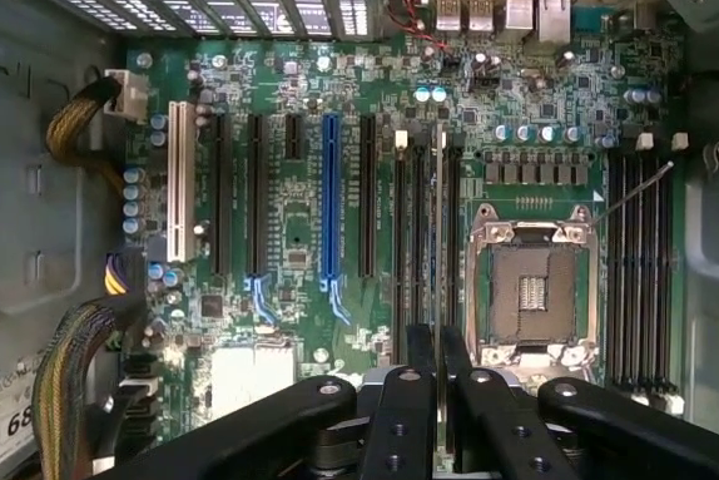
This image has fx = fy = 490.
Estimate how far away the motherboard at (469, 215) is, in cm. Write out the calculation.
Physical size ≈ 31.9 cm
Endpoints: (126, 242), (682, 199)
Size in pixels = √((682 − 126)² + (242 − 199)²) = 558 px
Depth = focal length × physical size ÷ size in pixels = 490 × 31.9 ÷ 558 = 28.0 cm
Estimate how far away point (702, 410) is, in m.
0.272
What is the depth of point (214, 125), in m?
0.265
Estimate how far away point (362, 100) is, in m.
0.279
